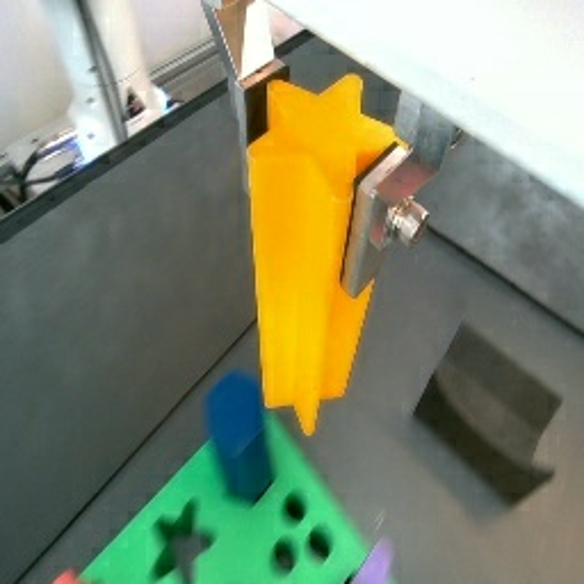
What's the straight distance from pixel (99, 562) over to pixel (245, 220) in m? Answer in a sentence.
It comes to 0.32 meters.
what depth is pixel (199, 39) at
Report lengths in m. Tell me briefly.
0.96 meters, roughly.
Less than 0.25 meters from the camera: is that where pixel (236, 62) is?
yes
How far back from the lens is pixel (35, 382) in m? Answer in a sentence.
The camera is 0.35 meters from pixel (35, 382).
Pixel (99, 562): less than 0.54 meters from camera?
yes
Looking at this photo, what's the depth of pixel (201, 443) in m? Tell me briefly.
0.41 meters from the camera.
Is pixel (311, 411) or is pixel (245, 220) the farther one from the camera? Tell me briefly.
Looks like pixel (245, 220).
